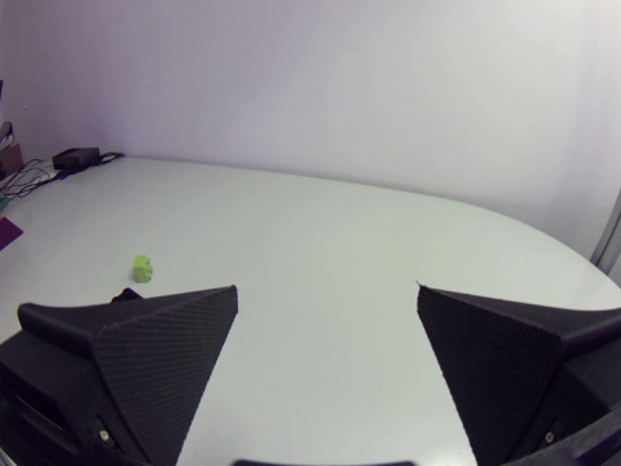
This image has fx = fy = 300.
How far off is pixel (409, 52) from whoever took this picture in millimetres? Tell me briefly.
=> Roughly 561 mm.
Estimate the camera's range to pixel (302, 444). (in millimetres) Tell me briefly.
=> Roughly 226 mm.
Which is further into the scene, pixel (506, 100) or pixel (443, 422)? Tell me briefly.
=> Pixel (506, 100), I'd say.
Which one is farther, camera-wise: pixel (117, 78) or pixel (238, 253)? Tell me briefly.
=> Pixel (117, 78) is deeper.
